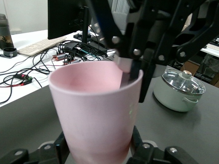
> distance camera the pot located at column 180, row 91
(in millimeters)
around 687 mm
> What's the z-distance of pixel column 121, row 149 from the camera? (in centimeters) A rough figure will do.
around 12 cm
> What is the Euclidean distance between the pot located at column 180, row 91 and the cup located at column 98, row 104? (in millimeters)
around 691 mm
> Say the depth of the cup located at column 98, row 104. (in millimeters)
around 91 mm
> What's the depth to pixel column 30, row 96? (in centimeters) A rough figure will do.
around 66 cm
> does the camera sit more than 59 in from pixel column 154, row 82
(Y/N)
N
